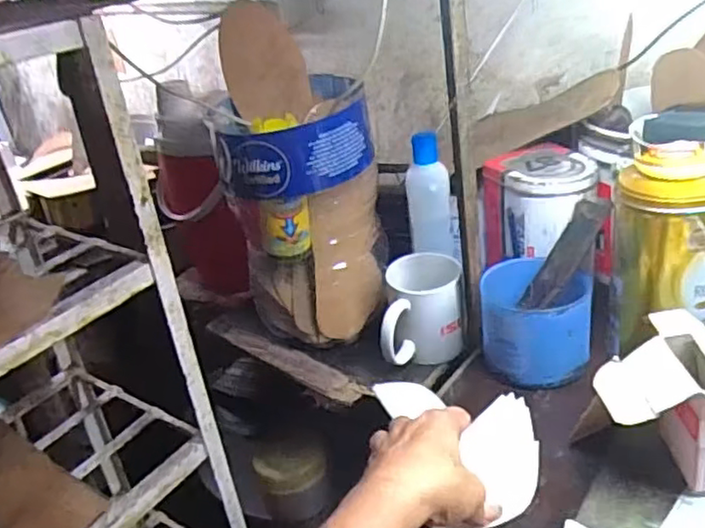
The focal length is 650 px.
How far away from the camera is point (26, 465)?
0.674 meters

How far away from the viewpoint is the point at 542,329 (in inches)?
23.03

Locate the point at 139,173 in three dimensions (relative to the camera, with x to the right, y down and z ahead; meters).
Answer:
(-0.179, -0.076, 0.545)

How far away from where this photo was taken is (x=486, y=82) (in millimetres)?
940

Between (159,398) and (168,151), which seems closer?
(168,151)

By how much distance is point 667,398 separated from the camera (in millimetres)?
454

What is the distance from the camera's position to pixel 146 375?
42.66 inches

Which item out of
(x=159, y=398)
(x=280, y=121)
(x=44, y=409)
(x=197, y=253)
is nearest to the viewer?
(x=280, y=121)

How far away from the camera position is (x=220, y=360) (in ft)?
3.050

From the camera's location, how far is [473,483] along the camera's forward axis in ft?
1.406

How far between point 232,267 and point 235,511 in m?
0.340

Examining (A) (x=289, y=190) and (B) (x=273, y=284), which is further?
(B) (x=273, y=284)

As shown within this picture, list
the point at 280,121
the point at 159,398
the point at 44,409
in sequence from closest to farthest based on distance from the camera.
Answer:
the point at 280,121 → the point at 44,409 → the point at 159,398

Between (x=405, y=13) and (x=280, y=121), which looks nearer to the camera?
(x=280, y=121)

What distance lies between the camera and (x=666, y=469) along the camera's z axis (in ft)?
1.690

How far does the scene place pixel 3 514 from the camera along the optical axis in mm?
624

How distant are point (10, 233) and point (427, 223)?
0.463 m

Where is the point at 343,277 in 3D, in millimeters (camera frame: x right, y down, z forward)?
(-10, 15, 729)

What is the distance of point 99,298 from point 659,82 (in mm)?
583

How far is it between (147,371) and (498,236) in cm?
65.2

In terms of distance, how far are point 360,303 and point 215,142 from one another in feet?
0.785

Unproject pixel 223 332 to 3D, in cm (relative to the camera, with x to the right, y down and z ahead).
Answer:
(-15.6, 8.2, 78.6)

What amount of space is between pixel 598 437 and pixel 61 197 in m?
0.934
